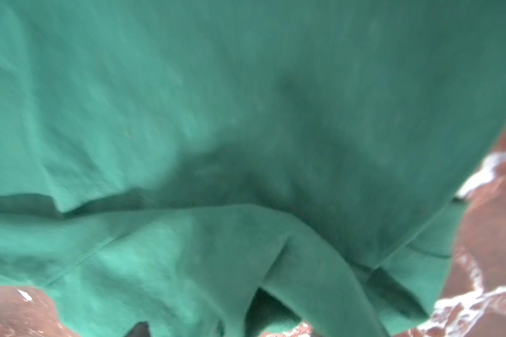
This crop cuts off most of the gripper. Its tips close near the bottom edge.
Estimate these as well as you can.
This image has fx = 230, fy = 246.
Q1. In the direction the gripper is pointing, how far off is the green cloth located at [205, 165] in cm?
A1. The green cloth located at [205, 165] is 5.1 centimetres ahead.

Q2. Sighting down the gripper, is the green cloth located at [205, 165] within 2 centimetres of that line? True or false?
A2. False

